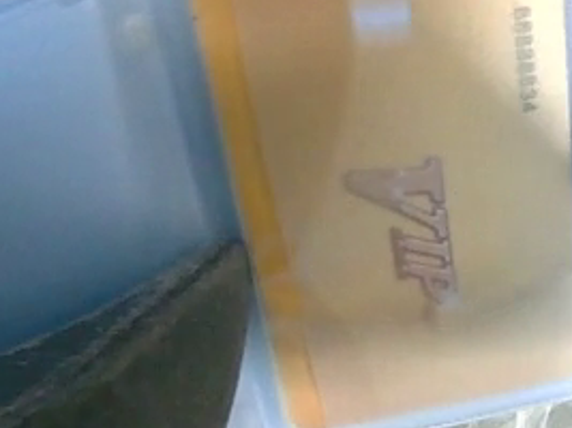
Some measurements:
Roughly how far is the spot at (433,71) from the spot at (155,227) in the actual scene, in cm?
4.6 centimeters
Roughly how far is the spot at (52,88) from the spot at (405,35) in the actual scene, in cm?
4.7 centimeters
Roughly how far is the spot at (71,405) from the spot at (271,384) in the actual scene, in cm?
6.4 centimeters
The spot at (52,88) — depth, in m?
0.128 meters
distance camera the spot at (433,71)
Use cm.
13.0 centimeters
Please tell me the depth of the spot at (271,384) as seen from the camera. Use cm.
15.4 centimeters
